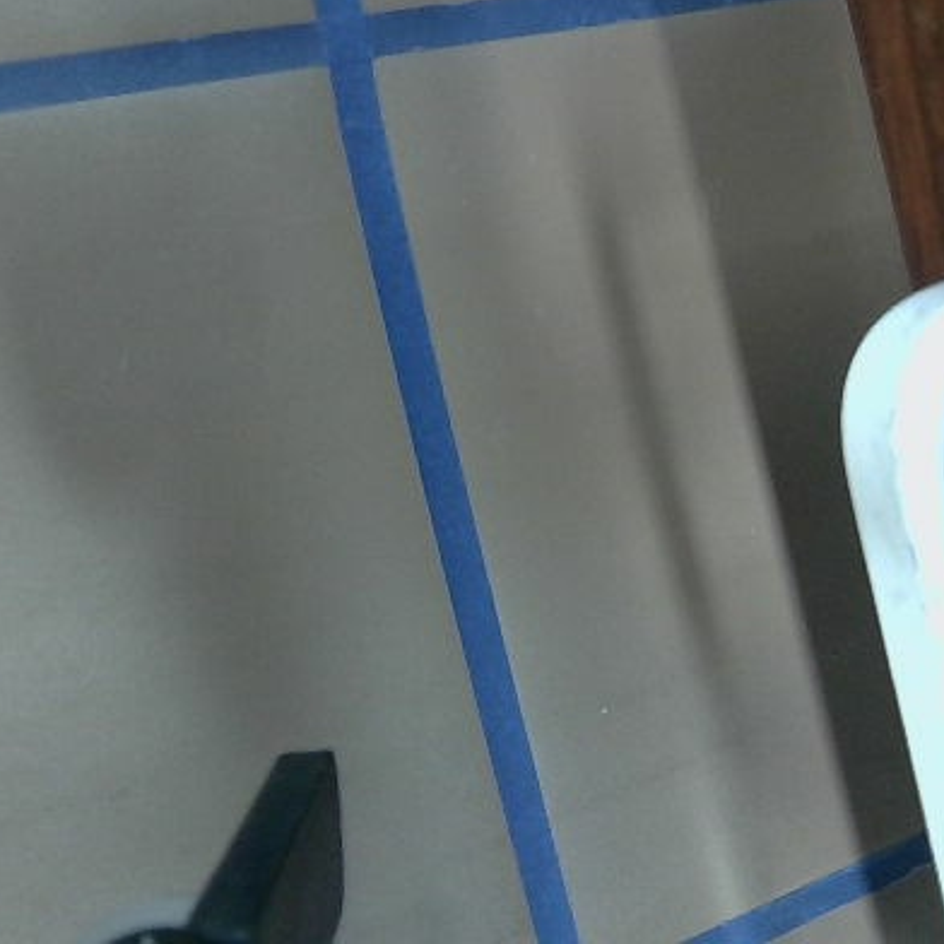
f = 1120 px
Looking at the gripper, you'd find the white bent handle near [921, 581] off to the right in this shot.
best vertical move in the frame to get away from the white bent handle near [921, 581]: down
